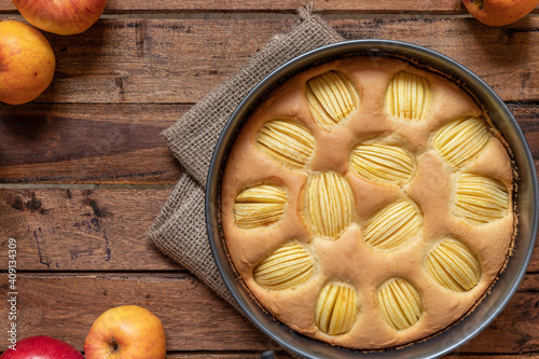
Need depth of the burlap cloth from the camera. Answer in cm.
63.6
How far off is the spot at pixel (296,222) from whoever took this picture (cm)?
57.2
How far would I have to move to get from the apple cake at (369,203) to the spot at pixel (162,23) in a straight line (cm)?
25.7
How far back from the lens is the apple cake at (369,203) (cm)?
56.7
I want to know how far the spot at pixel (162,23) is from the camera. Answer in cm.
64.6
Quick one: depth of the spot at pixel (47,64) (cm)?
62.4
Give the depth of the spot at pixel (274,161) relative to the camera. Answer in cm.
57.8
